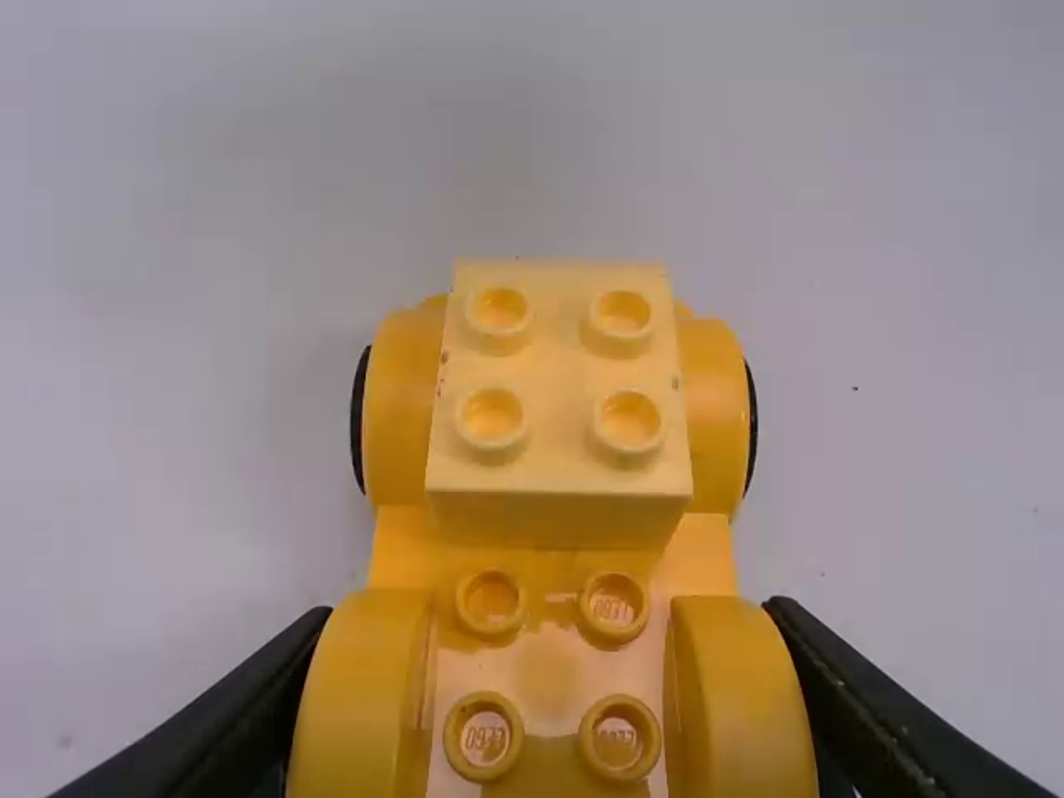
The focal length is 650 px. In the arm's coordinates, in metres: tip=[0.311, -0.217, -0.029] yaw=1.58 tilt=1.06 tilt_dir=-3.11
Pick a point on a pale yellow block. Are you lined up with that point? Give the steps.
Pale yellow block: at (557, 383)
Where the gripper would land if lowered vertically: (549, 640)
Offset right in the picture ≈ 0.002 m
Offset up in the picture ≈ 0.024 m
Picture right, in the arm's axes = (cos(yaw), sin(yaw)) = (cos(1.58), sin(1.58)) = (-0.009, 1.000)
Picture up, in the arm's axes = (-sin(yaw), cos(yaw)) = (-1.000, -0.009)
Move = offset right × picture right + offset up × picture up = 0.002 × (-0.009, 1.000) + 0.024 × (-1.000, -0.009) = (-0.024, 0.002) m
Goal = tip + move = (0.311, -0.217) + (-0.024, 0.002) = (0.287, -0.215) m
Distance to move = √((-0.024)² + 0.002²) = 0.024 m
Lined up (within 0.02 m)? 0.024 ≥ 0.02, so no
